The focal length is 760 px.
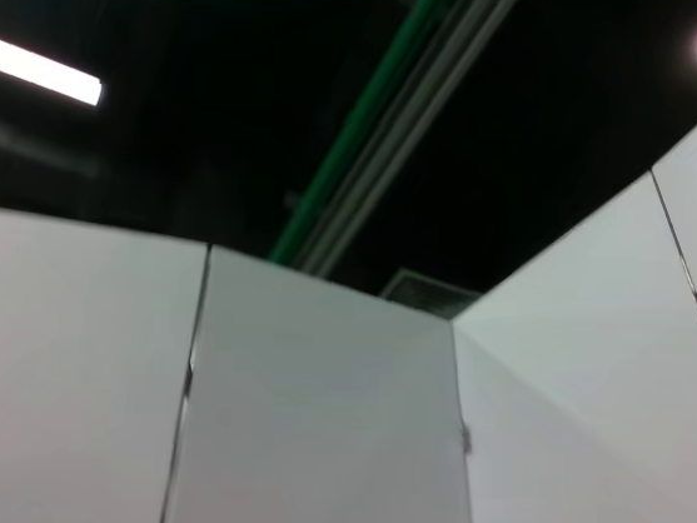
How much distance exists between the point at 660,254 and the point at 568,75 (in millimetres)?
1780

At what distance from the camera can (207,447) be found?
910 mm

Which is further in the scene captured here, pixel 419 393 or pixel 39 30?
pixel 39 30

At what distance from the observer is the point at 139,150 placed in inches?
121.00

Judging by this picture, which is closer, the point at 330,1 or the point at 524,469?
the point at 524,469

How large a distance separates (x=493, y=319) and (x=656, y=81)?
5.686 ft

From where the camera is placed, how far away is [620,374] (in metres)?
0.888

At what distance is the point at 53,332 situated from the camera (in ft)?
3.050

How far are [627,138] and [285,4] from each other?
1282 millimetres

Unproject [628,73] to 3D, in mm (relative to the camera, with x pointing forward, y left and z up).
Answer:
(2513, -925, 622)

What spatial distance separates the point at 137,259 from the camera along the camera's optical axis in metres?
1.039

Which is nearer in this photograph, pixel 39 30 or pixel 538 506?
pixel 538 506

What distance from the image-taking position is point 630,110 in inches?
102.71

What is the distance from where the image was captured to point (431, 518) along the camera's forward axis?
3.219ft

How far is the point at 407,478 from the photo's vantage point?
1003 mm

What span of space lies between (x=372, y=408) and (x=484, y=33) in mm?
1572

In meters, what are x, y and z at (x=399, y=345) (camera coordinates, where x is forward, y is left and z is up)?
(1.142, -0.078, -0.128)
